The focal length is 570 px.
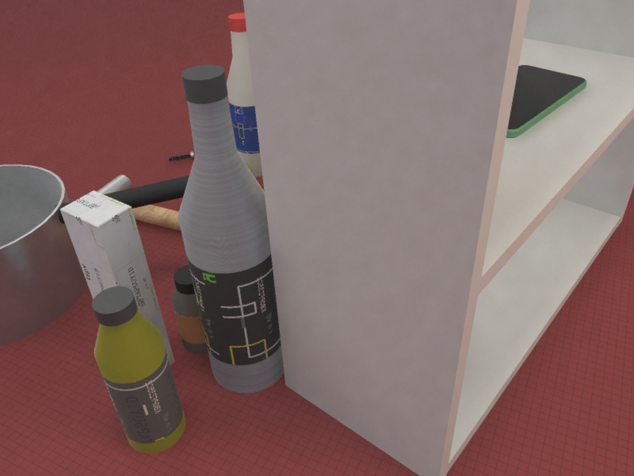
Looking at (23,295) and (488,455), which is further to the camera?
(23,295)

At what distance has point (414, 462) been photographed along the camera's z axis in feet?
1.52

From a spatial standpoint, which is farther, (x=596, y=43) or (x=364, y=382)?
(x=596, y=43)

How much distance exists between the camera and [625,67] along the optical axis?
0.61 metres

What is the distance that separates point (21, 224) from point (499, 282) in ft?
1.98

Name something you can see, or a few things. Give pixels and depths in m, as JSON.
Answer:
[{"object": "bottle", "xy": [137, 372], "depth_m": 0.436}]

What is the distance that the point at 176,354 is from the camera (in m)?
0.59

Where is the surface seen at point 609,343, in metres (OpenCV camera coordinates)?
(0.298, 0.108, 0.575)

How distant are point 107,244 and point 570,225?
55.5cm

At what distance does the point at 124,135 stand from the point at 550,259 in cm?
73.6

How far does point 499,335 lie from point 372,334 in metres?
0.21

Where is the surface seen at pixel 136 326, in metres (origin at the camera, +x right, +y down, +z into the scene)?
(-0.137, 0.067, 0.430)

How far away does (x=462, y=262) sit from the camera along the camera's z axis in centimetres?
32.6

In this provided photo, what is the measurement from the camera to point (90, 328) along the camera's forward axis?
2.042 ft

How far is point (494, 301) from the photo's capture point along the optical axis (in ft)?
2.01

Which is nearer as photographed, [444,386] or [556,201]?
[444,386]

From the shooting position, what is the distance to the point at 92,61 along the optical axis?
133.5 cm

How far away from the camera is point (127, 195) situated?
0.60 m
